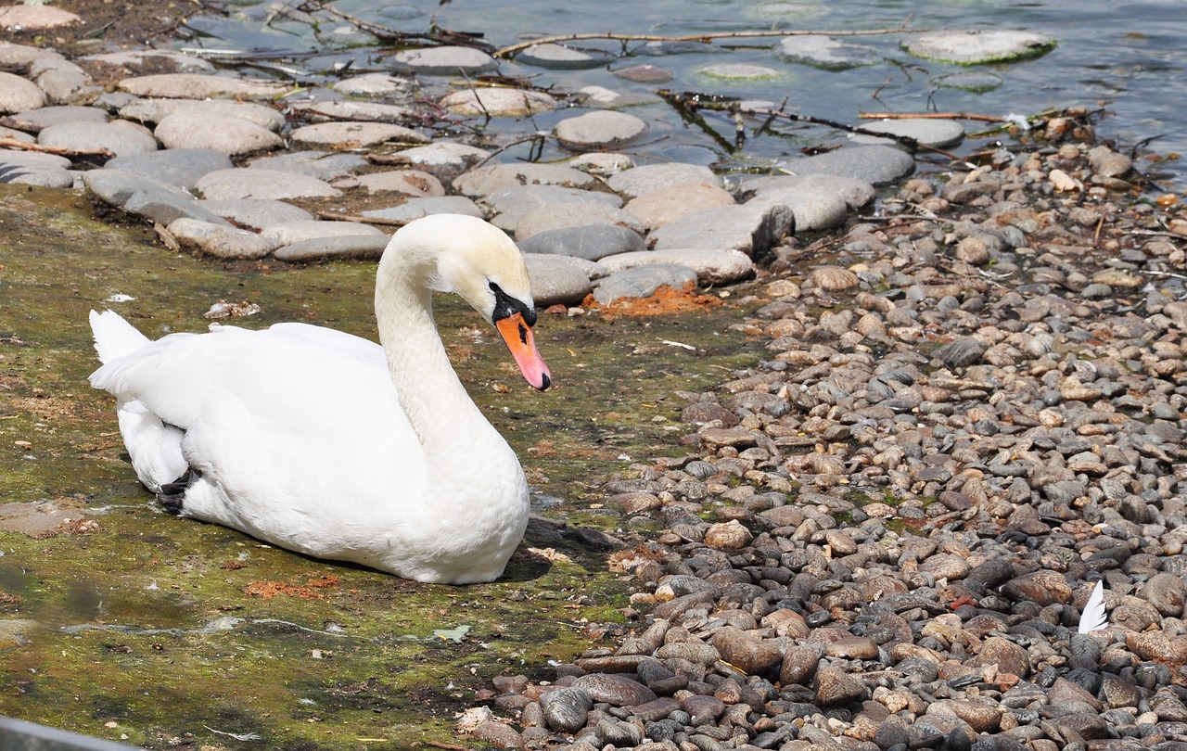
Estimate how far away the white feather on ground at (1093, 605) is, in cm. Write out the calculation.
Opposite edges: (1096, 582), (1102, 630)
Real span ≈ 17.0 cm
Span in pixels = √((1102 − 1096)² + (630 − 582)²) = 48 px
Focal length ≈ 1300 px
Depth = focal length × real span ÷ span in pixels = 1300 × 17.0 ÷ 48 = 460.4 cm
